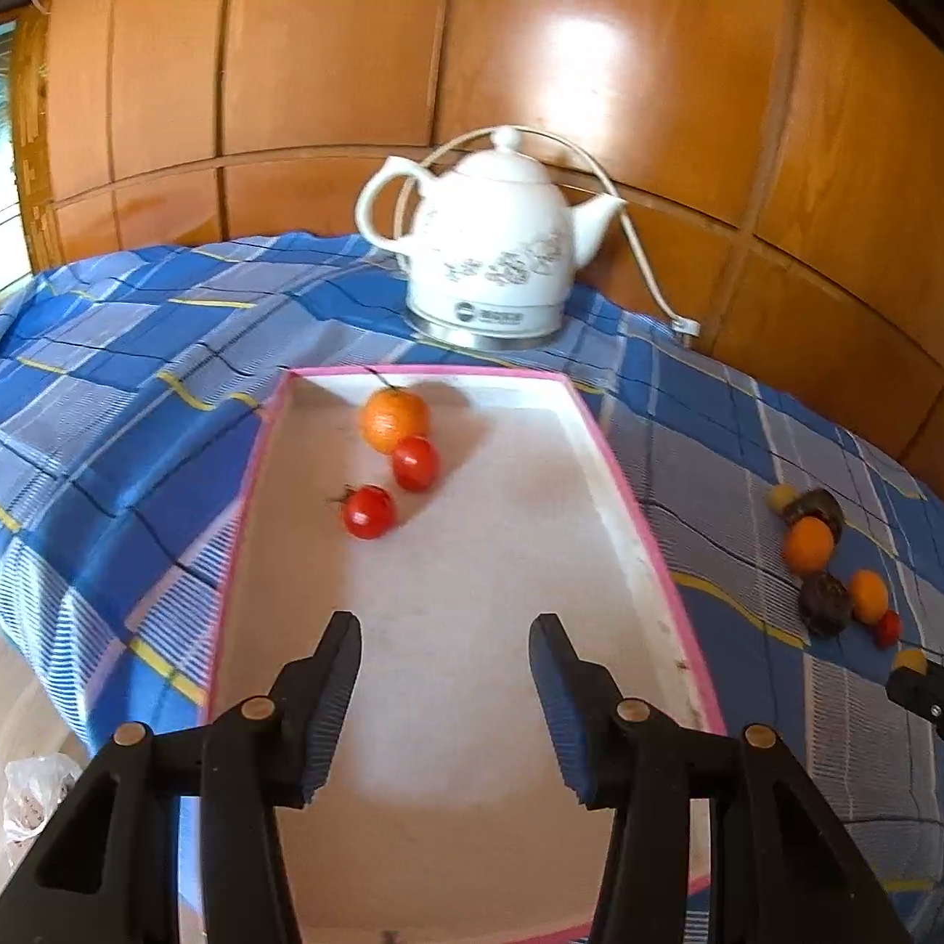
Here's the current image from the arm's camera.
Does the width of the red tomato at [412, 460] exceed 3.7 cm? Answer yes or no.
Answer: no
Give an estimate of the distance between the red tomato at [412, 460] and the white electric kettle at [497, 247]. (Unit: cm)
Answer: Looks like 20.2 cm.
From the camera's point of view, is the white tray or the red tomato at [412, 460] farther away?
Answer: Looks like the red tomato.
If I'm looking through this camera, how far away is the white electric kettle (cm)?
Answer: Around 30.2 cm.
